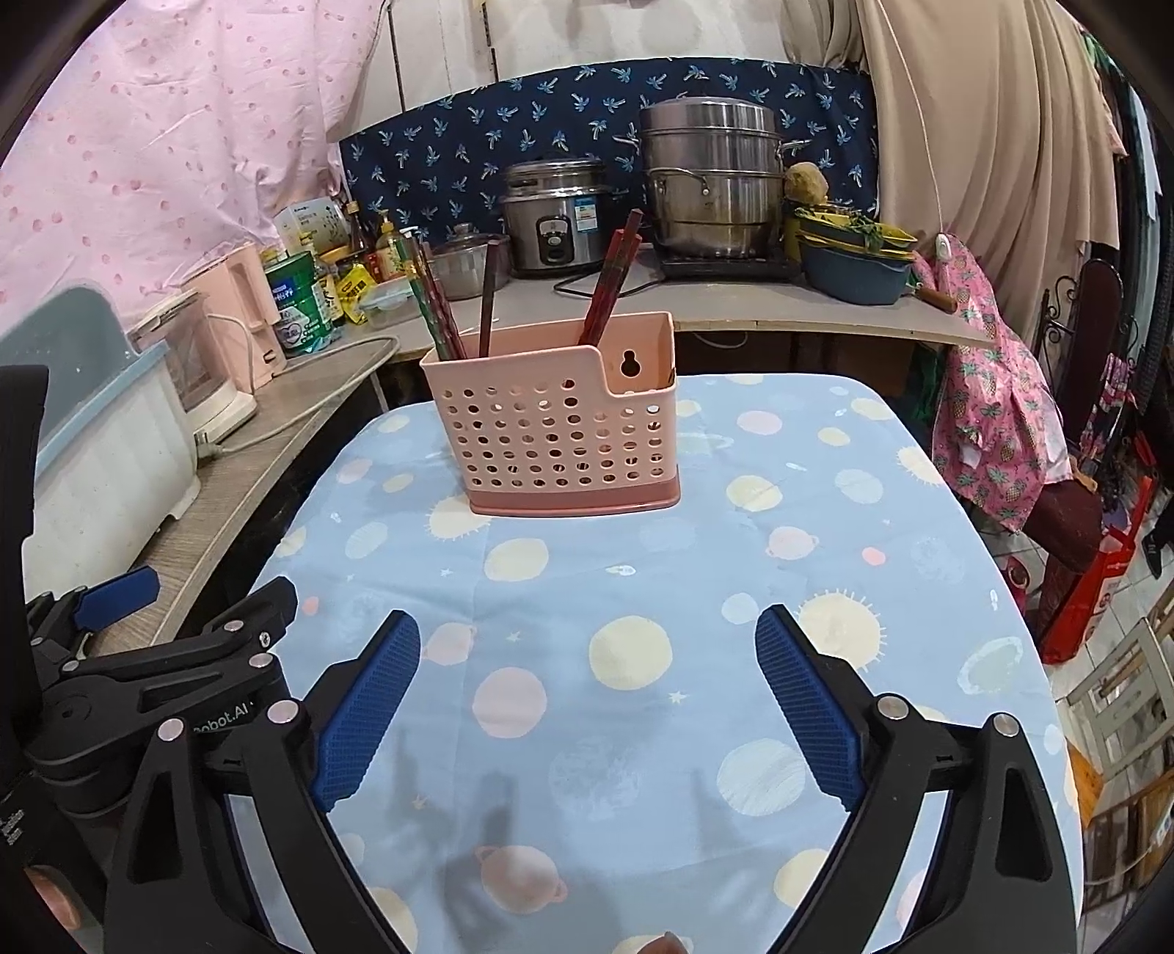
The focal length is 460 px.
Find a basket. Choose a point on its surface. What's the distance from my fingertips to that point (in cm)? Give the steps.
Where the fingertips would meet: at (593, 618), depth ≈ 12.9 cm
Basket: at (556, 425), depth ≈ 33.0 cm
Ahead = object depth - fingertip depth = 33.0 - 12.9 = 20.1 cm
Right of the fingertips ≈ -2.5 cm
Down from the fingertips ≈ -8.6 cm
Total distance = sqrt(ahead^2 + right^2 + down^2) = sqrt(20.1^2 + (-2.5)^2 + (-8.6)^2) = 22.0 cm
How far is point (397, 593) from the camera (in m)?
0.336
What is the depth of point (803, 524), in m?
0.334
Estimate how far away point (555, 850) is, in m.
0.185
